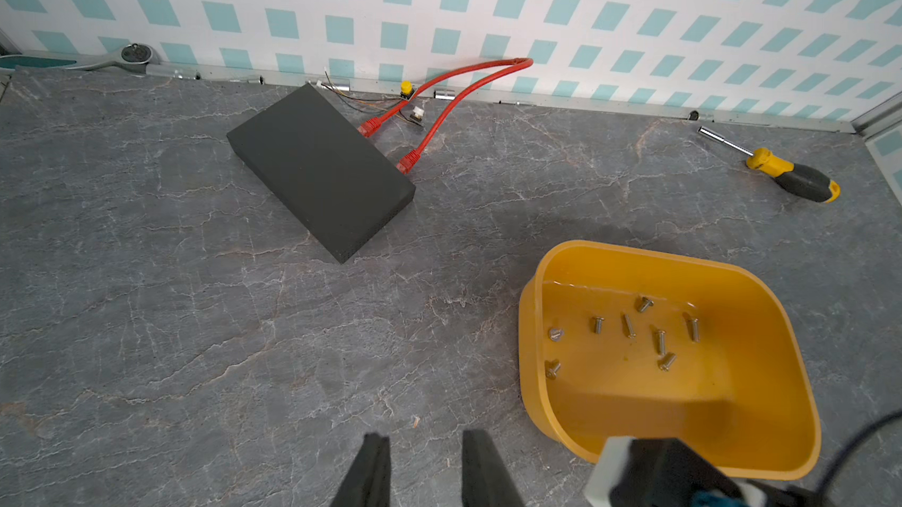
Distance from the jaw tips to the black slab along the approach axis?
271 mm
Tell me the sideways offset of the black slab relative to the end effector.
left by 93 mm
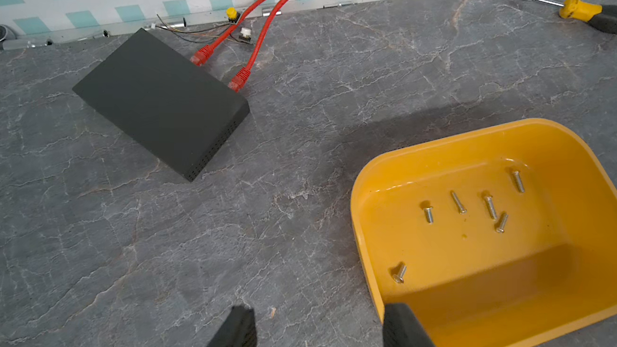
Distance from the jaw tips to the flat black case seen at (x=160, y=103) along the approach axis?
256 mm
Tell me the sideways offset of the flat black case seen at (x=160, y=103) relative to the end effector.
left by 162 mm
